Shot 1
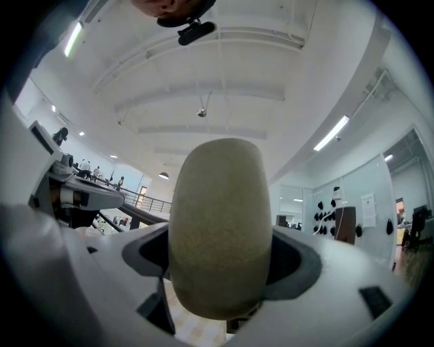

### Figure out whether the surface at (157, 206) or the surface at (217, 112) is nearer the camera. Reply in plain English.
The surface at (217, 112) is closer to the camera.

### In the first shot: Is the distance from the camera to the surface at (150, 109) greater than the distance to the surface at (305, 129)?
yes

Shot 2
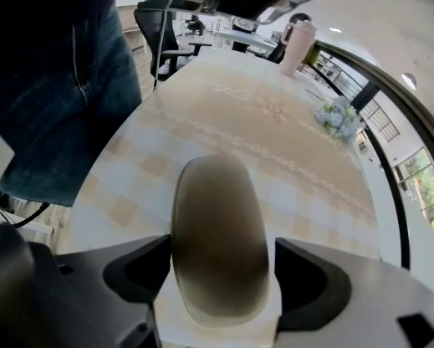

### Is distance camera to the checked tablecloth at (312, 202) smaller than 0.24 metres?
yes

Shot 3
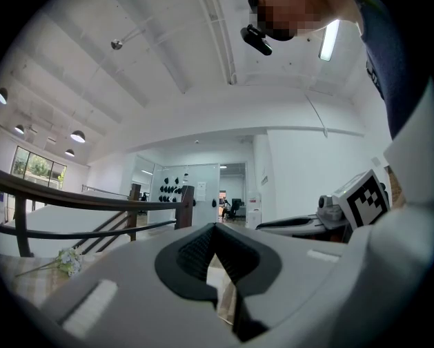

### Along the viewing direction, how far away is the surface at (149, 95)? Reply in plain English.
Close to 2.09 metres.

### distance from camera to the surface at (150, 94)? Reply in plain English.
Estimated at 2.05 metres.

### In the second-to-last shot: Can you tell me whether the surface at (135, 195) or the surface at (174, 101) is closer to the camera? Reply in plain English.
The surface at (135, 195) is the nearer one.

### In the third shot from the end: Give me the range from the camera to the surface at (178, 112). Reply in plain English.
Maybe 2.56 metres.

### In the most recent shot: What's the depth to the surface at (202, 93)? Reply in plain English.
Around 1.94 metres.

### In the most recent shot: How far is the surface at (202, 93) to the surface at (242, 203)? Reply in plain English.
5.00 metres or so.

